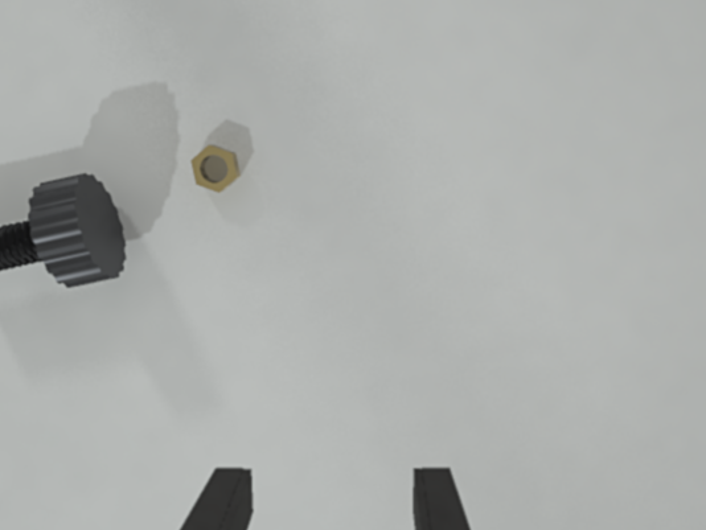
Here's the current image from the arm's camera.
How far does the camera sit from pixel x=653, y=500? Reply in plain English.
Its depth is about 0.349 meters.

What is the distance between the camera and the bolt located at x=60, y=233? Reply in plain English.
0.279 meters from the camera.

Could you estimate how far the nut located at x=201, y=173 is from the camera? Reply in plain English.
It's about 0.312 meters away.

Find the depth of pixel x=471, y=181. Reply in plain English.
The depth is 0.320 meters.

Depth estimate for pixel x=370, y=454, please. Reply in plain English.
0.346 meters, roughly.

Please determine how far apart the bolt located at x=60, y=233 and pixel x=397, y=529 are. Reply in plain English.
It comes to 0.224 meters.

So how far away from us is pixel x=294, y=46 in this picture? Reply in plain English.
It's roughly 0.310 meters from the lens.

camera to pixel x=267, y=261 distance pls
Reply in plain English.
Maybe 0.328 meters.

